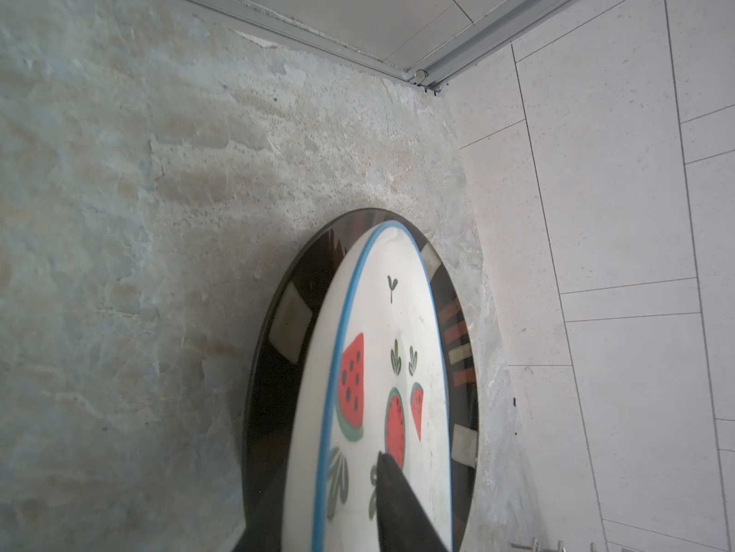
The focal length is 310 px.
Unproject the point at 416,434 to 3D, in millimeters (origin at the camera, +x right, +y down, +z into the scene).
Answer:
(28, 90, 184)

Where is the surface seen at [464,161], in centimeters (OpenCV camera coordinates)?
(13.2, -14.8, 45.5)

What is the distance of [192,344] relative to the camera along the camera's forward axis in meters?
0.115

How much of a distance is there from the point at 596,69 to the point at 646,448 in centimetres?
43.8

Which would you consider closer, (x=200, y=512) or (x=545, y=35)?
(x=200, y=512)

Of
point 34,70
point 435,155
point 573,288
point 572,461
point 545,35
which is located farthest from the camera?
point 572,461

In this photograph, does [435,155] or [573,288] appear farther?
[573,288]

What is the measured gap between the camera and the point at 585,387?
448 millimetres

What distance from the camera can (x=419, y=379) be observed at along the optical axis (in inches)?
7.79

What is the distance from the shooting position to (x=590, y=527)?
0.490 meters

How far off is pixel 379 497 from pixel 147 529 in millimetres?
86

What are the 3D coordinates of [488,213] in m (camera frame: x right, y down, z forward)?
(0.166, -0.080, 0.456)

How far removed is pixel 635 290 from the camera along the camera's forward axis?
0.394 m

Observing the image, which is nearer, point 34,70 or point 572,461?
point 34,70

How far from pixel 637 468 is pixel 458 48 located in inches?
22.21

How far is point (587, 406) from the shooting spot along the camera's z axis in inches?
17.79

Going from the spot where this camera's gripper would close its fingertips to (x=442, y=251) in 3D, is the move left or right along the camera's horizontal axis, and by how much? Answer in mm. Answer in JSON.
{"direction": "right", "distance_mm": 84}

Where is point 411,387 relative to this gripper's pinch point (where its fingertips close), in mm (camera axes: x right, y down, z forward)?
(36, 8, 98)

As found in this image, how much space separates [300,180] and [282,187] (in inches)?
0.62

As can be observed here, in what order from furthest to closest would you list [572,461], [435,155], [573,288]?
[572,461] > [573,288] > [435,155]

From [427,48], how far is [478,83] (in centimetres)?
8.1

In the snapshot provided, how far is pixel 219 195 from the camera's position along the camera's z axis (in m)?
0.136

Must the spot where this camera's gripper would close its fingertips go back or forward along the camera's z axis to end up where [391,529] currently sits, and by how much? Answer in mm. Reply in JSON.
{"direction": "back", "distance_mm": 27}

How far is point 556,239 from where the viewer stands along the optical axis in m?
0.422

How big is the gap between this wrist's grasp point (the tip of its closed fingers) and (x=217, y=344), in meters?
0.070

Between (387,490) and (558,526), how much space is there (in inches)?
24.89

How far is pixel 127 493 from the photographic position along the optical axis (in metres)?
0.091
